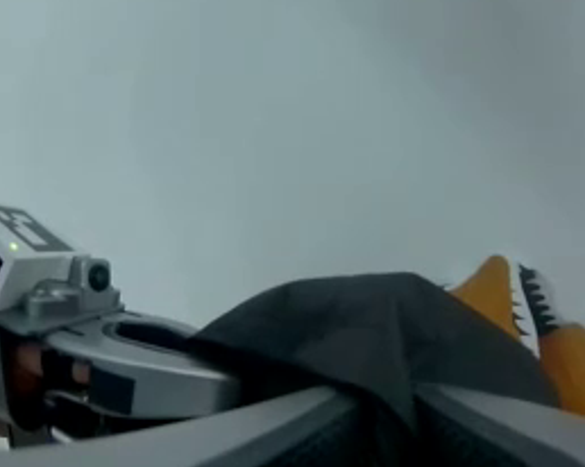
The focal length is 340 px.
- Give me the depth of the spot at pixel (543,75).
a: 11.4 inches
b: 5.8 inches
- a
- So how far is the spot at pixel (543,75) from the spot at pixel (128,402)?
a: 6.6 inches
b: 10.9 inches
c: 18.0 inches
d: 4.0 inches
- c
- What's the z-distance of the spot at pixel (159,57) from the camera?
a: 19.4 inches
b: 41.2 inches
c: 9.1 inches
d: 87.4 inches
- a
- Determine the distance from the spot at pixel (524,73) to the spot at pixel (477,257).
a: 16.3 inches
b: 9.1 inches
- b
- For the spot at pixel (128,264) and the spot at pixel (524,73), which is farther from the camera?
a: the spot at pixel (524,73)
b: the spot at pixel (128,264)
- b
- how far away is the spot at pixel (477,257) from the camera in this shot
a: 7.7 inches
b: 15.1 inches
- b
